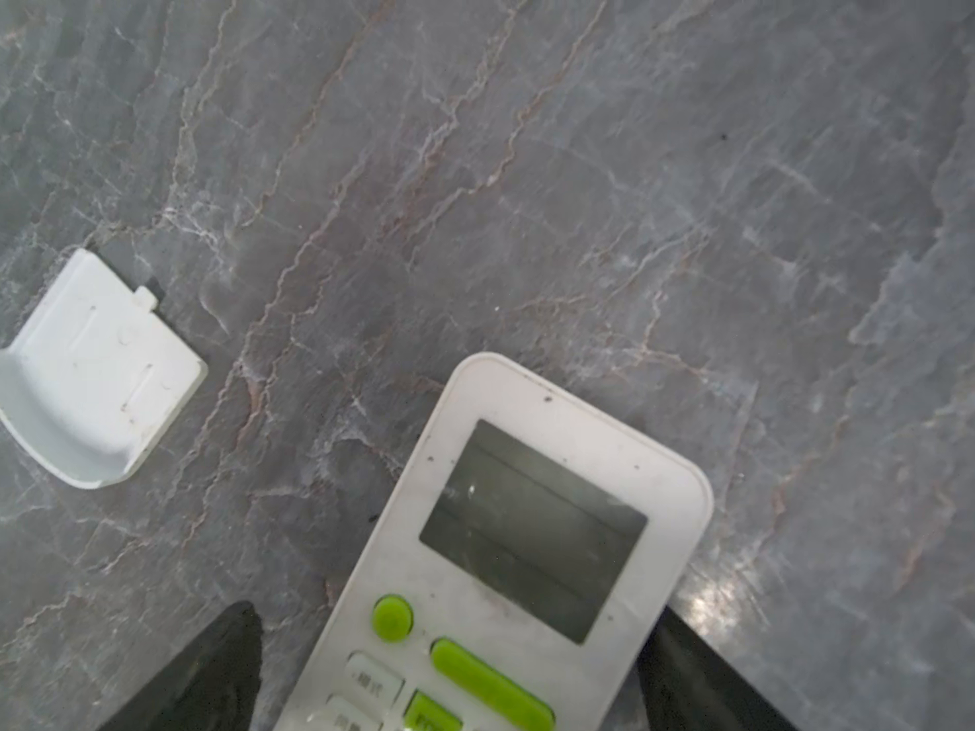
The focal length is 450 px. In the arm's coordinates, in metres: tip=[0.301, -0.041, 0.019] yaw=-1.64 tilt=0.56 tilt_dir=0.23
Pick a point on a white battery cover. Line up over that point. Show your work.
White battery cover: pixel (89, 374)
Where the gripper would land: (443, 633)
Error right in the image ≈ -0.096 m
Error up in the image ≈ 0.053 m
Image right, in the arm's axes = (cos(yaw), sin(yaw)) = (cos(-1.64), sin(-1.64)) = (-0.069, -0.998)
Image up, in the arm's axes = (-sin(yaw), cos(yaw)) = (0.998, -0.069)
Move = error right × image right + error up × image up = -0.096 × (-0.069, -0.998) + 0.053 × (0.998, -0.069) = (0.060, 0.092) m
New position = tip + move = (0.301, -0.041) + (0.060, 0.092) = (0.361, 0.051) m
Distance to move = √(0.060² + 0.092²) = 0.110 m
Already lined up (within 0.02 m)? 0.110 ≥ 0.02, so no
